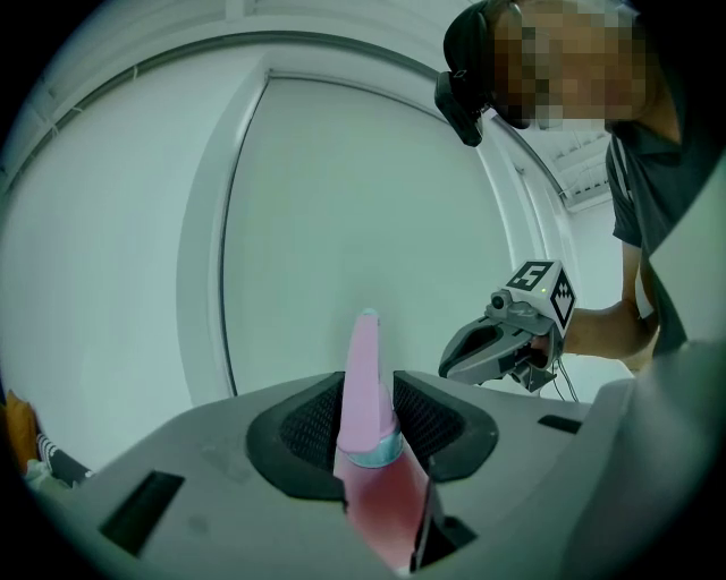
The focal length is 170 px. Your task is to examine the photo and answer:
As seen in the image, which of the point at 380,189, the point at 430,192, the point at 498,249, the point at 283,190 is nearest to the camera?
the point at 283,190

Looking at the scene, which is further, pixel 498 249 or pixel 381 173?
pixel 498 249

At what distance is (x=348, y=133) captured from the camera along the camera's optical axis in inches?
25.83

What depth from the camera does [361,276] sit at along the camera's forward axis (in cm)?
58.6

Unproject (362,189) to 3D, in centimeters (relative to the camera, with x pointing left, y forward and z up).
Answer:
(0.9, 63.4, 40.5)

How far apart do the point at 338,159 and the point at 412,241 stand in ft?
1.559

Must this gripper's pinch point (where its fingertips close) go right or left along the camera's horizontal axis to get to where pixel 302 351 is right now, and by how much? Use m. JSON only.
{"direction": "left", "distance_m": 0.200}

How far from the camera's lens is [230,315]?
0.440 m

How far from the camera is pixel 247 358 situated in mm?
439

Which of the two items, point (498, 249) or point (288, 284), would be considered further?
point (498, 249)

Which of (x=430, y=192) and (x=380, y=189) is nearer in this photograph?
(x=380, y=189)

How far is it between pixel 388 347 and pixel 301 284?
364mm

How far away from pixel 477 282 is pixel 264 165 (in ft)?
3.554

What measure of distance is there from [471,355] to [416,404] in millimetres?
109

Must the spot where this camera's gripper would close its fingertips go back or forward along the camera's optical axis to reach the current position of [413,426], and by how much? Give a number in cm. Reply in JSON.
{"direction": "back", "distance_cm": 2.6}

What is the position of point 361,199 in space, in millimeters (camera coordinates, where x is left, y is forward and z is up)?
(13, 626, 353)

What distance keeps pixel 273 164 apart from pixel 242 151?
0.556 ft

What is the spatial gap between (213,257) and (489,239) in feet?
4.288

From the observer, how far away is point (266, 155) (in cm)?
52.2

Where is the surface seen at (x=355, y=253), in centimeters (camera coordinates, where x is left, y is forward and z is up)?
(3.2, 59.0, 12.8)

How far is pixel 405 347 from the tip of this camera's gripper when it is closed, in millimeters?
538

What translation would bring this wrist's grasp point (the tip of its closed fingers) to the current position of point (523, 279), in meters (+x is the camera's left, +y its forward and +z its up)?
(-0.190, 0.059, 0.066)

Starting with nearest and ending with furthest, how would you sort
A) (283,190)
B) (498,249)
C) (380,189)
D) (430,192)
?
(283,190)
(380,189)
(430,192)
(498,249)

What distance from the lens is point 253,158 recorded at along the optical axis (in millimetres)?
505

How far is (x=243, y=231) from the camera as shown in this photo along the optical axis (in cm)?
47.8

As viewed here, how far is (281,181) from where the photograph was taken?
0.534 meters

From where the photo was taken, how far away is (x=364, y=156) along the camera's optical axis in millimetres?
663
